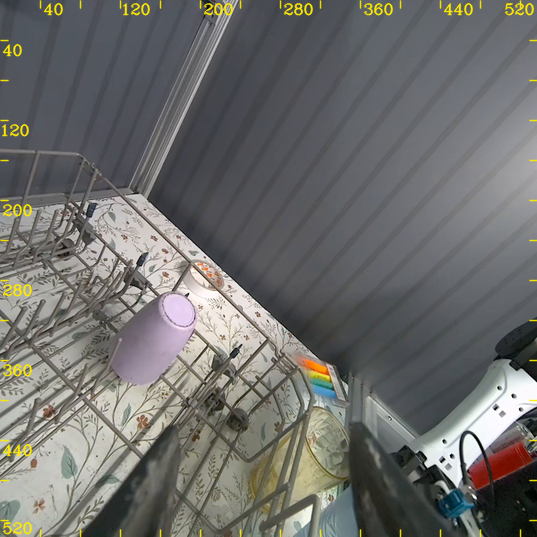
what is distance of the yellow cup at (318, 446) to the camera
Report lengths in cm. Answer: 35.3cm
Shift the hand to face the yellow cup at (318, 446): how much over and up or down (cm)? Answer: Right: 6.6cm, down: 24.5cm
